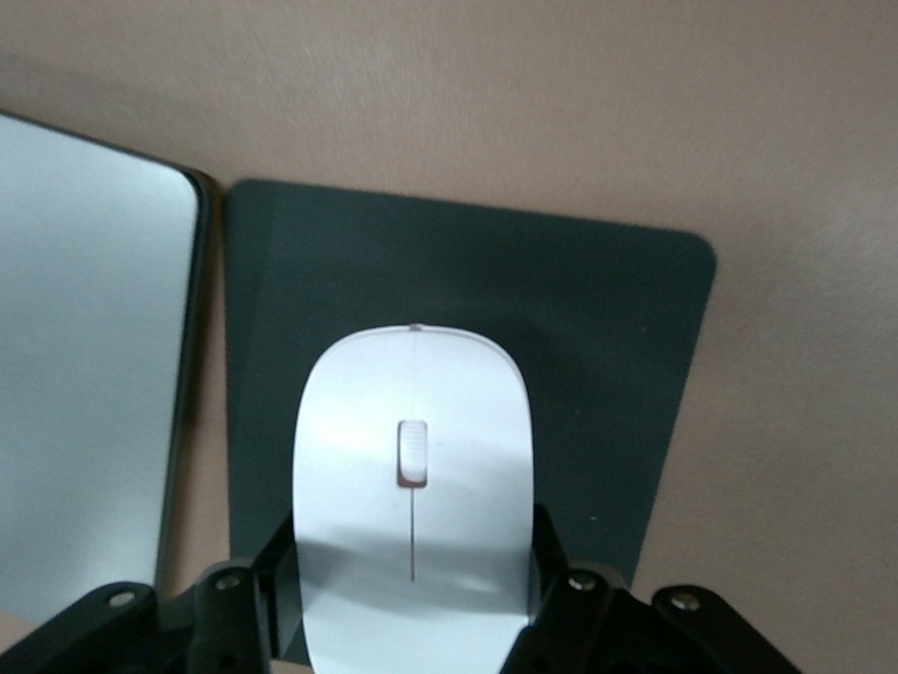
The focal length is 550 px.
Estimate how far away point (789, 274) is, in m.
0.169
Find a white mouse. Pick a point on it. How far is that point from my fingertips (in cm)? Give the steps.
Where the fingertips would meet: pixel (419, 548), depth: about 16.4 cm
White mouse: pixel (413, 450), depth: about 12.8 cm
Ahead = object depth - fingertip depth = 12.8 - 16.4 = -3.6 cm
Right of the fingertips: about 0.1 cm
Down from the fingertips: about -3.7 cm
Distance = sqrt(ahead^2 + right^2 + down^2) = sqrt((-3.6)^2 + 0.1^2 + (-3.7)^2) = 5.2 cm
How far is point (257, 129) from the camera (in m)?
0.172
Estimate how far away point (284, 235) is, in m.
0.181
